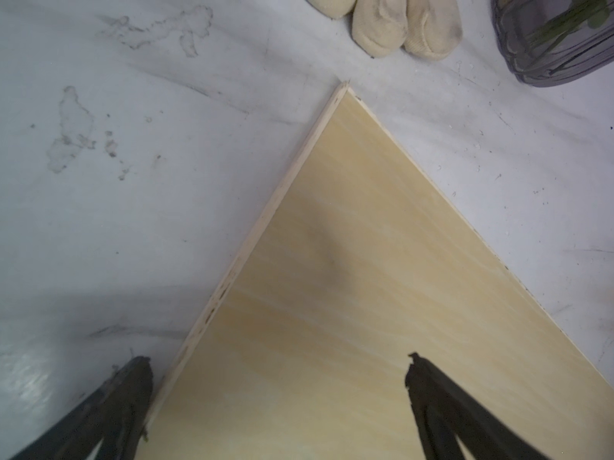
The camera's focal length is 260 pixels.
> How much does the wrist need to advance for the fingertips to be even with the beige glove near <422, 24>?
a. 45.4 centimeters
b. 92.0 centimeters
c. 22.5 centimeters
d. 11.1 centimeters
d
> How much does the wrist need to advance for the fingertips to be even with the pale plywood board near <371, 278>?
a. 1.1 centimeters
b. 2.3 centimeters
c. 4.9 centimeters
c
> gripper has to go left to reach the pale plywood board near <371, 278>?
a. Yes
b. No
b
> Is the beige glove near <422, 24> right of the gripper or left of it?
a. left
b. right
b
